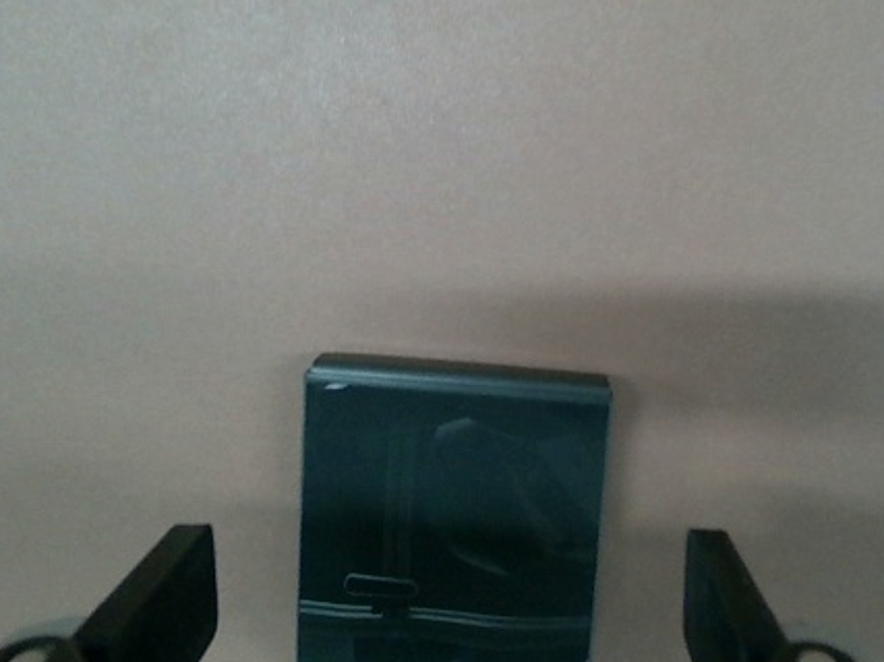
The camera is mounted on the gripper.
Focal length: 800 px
- How far from the tips of my gripper is the black phone?
- 1.0 in.
